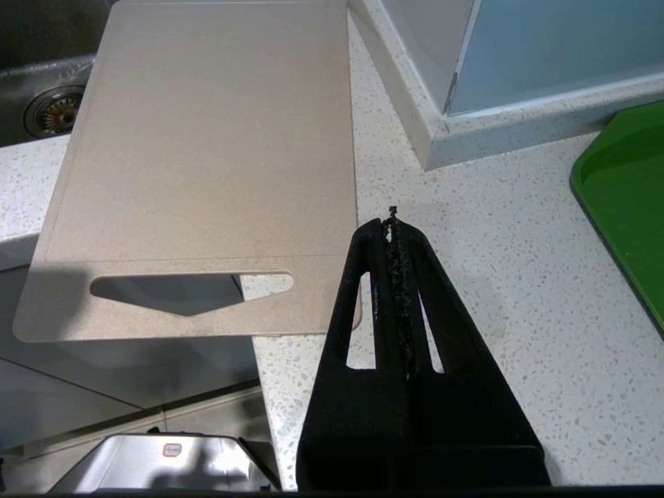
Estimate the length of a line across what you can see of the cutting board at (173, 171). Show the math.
True size ≈ 24.6 cm
Edge pixels: (60, 171), (353, 171)
Size in the image = 353 − 60 = 293 px
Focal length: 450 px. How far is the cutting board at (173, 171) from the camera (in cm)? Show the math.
Distance = focal length × true size / size in the image = 450 × 24.6 / 293 = 37.8 cm
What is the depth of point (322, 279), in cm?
32.9
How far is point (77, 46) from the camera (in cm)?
70.6
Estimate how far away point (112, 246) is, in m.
0.341
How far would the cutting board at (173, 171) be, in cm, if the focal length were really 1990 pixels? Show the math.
Distance = focal length × true size / size in the image = 1990 × 24.6 / 293 = 167.1 cm
